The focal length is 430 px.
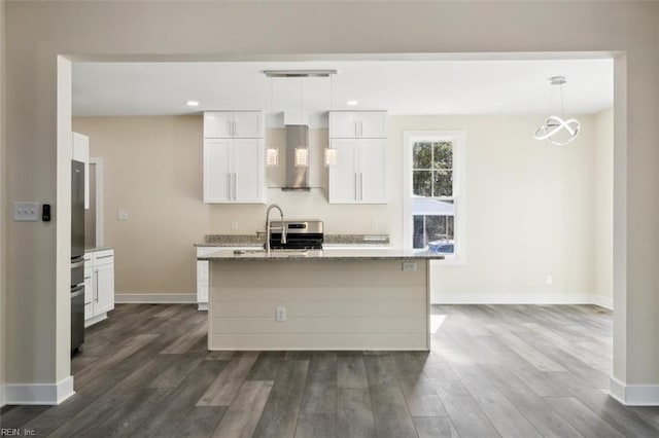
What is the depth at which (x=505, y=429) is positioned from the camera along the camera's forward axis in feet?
8.05

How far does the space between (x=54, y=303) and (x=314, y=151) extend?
13.7 ft

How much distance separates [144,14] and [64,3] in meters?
0.55

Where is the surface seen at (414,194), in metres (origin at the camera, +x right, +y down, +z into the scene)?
(1.26, -0.36, 6.43)

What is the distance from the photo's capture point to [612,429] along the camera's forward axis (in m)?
2.47

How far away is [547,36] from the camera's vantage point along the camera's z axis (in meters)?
2.90

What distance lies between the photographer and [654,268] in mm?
2857

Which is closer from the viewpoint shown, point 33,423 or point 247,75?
point 33,423

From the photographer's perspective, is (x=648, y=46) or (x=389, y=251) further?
(x=389, y=251)

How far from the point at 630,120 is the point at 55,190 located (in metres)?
3.84

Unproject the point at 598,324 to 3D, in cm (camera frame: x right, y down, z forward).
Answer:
(309, 121, 496)

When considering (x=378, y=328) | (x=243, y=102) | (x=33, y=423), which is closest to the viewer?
(x=33, y=423)

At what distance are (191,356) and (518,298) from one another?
4.63 m

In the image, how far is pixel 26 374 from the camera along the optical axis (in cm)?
285

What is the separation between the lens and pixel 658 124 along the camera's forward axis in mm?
2857

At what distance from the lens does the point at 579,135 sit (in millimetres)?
6293

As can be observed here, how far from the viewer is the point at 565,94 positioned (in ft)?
16.9

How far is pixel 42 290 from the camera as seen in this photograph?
9.40 ft

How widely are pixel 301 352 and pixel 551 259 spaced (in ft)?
13.9

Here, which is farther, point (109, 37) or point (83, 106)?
point (83, 106)

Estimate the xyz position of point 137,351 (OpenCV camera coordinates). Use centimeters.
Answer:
(-176, 121, 397)

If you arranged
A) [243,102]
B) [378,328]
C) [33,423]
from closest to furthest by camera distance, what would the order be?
[33,423] < [378,328] < [243,102]

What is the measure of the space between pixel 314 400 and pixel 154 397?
108cm
